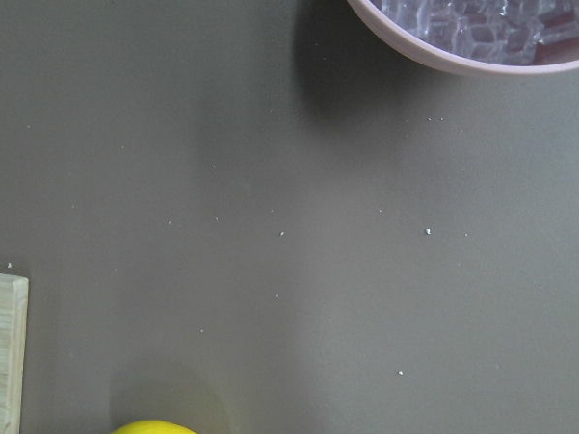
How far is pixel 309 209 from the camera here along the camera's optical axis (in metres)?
0.307

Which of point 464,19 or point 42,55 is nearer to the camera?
point 464,19

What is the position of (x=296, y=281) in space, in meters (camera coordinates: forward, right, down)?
(0.310, 0.005, 0.045)

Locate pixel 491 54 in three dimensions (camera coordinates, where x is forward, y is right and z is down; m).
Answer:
(0.242, 0.111, -0.089)

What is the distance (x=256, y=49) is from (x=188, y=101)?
0.059 meters

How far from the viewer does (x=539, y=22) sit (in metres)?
0.241

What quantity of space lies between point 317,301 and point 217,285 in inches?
2.79

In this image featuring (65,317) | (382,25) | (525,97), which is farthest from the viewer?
(65,317)

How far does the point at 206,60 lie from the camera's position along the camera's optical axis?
0.998ft

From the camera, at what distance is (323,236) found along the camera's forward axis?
307 mm

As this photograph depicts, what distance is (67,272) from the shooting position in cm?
31.7

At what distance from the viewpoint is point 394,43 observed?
0.724ft

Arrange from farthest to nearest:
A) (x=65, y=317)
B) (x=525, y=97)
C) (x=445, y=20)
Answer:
(x=65, y=317), (x=525, y=97), (x=445, y=20)

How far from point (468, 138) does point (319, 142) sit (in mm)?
101

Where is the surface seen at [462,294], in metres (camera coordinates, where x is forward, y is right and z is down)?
(0.305, 0.119, 0.054)

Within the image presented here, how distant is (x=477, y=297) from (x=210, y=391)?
7.76 inches

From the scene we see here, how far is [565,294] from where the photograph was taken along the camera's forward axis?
30.2 cm

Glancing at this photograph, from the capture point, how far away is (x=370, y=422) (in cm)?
31.2

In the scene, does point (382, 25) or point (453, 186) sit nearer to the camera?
point (382, 25)

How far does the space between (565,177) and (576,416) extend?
0.166m

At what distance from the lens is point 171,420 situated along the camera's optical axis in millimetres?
318

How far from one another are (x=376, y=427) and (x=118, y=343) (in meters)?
0.191

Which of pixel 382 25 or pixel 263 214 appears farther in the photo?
pixel 263 214
